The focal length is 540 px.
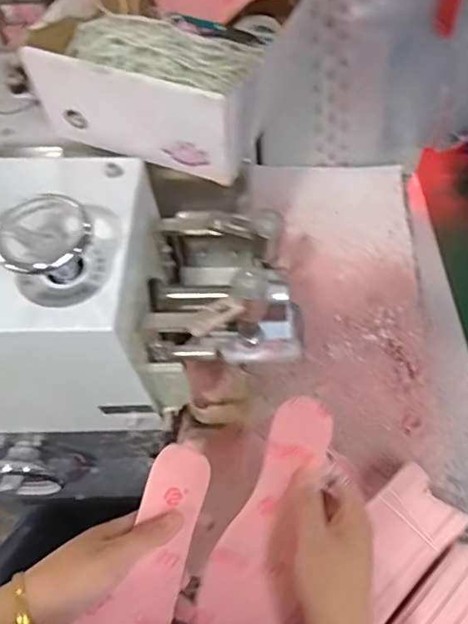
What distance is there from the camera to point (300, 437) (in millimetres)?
462

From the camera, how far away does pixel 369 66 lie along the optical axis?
2.186 feet

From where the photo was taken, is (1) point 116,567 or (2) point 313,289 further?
(2) point 313,289

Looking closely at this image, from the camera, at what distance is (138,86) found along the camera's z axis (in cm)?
42.0

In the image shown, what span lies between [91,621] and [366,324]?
1.453 ft

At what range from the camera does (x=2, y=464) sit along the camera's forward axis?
0.560 m

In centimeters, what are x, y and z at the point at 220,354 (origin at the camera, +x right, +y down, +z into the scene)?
(-1.2, 4.3, 55.2)

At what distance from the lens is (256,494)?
44.8cm

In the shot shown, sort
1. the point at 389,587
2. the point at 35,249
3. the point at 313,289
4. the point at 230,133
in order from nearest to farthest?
the point at 35,249, the point at 230,133, the point at 389,587, the point at 313,289

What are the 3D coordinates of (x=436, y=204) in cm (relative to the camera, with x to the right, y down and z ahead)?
(32.3, -17.1, 82.6)

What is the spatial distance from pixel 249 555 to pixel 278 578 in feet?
0.092

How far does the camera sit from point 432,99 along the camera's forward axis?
2.313ft

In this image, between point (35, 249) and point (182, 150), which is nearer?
point (35, 249)

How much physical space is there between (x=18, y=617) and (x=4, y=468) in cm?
21.6

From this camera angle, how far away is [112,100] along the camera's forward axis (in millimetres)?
449

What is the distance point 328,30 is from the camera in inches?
24.63

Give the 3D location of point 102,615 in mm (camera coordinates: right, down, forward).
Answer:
(-95, 222, 406)

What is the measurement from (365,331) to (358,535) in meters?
0.319

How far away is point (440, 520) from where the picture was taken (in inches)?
19.96

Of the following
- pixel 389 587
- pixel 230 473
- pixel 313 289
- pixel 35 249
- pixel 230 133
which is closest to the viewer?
pixel 35 249

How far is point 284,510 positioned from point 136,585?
125 mm

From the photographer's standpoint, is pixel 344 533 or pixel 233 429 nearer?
pixel 344 533

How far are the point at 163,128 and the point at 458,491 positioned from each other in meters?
0.481
